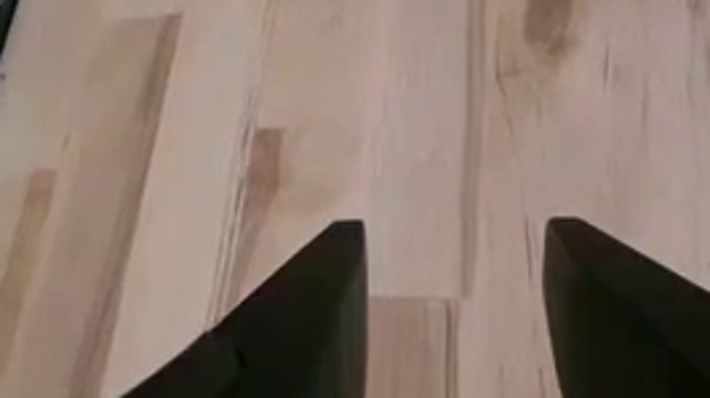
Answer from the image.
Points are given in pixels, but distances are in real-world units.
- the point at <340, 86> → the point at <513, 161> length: 7.5 cm
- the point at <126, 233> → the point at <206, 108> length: 5.7 cm
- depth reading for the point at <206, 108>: 34.5 cm
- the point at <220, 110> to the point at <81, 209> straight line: 6.8 cm
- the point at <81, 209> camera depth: 35.0 cm
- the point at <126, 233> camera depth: 33.9 cm
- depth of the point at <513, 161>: 29.1 cm
